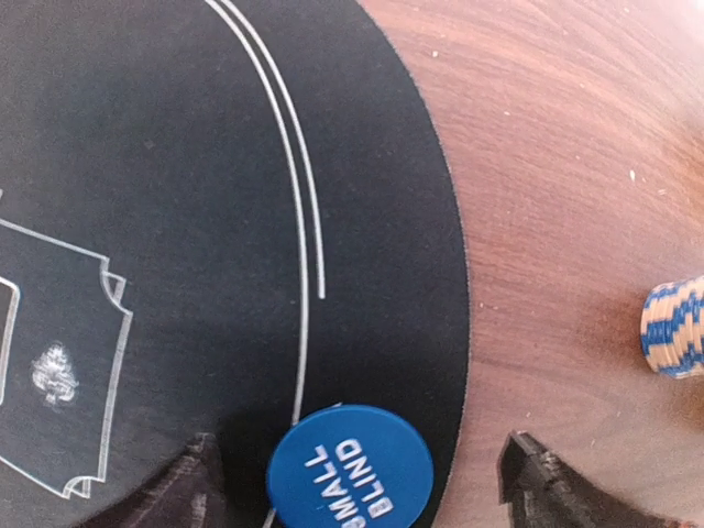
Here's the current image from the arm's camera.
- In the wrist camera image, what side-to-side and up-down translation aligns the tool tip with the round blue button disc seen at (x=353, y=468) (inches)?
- 0.1 in left and 0.2 in down.
